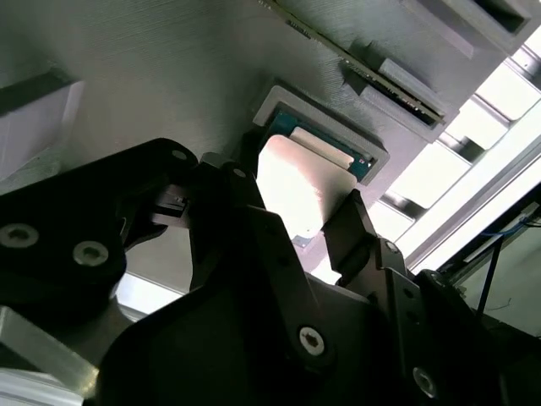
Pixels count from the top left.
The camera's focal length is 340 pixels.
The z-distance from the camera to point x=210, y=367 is 58 millimeters.
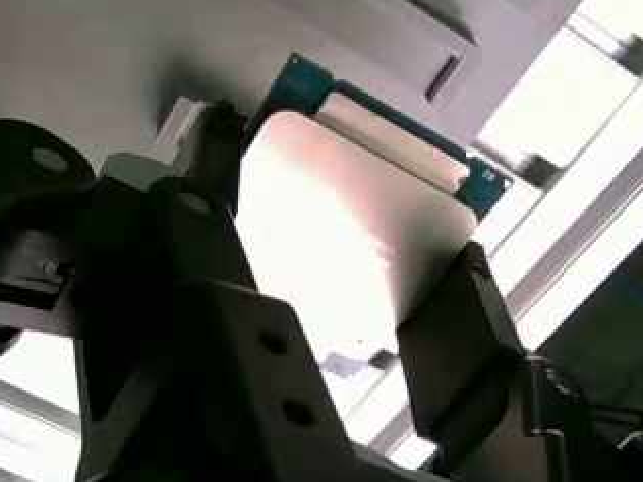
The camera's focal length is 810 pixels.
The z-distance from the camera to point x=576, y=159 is 234 millimeters.
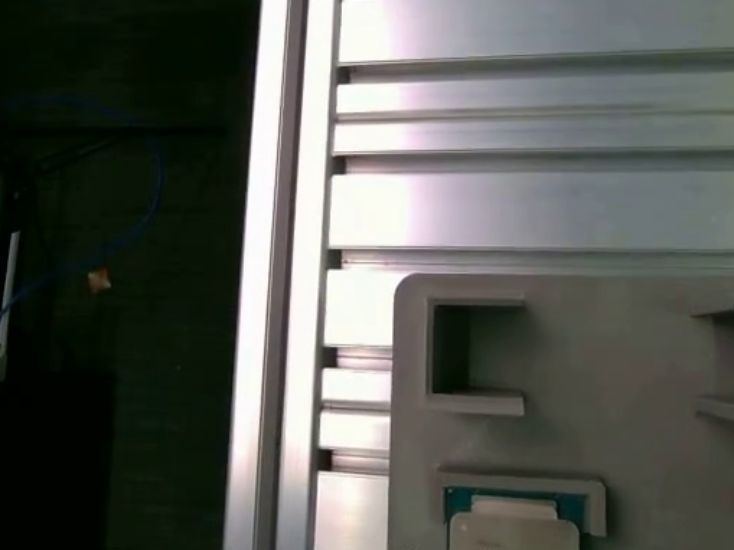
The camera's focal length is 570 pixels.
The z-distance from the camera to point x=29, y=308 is 1145 millimeters.
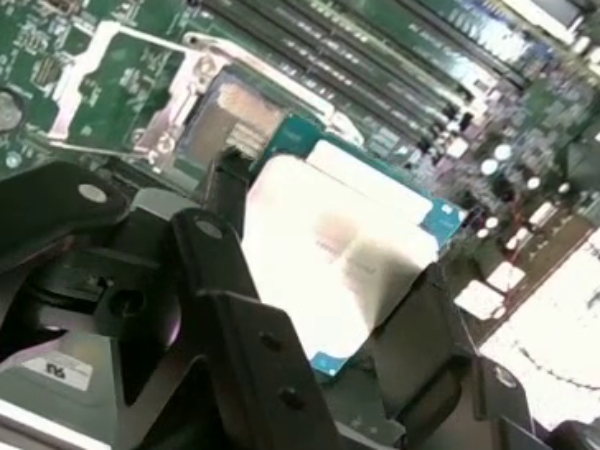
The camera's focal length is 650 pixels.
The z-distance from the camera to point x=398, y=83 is 323 millimeters.
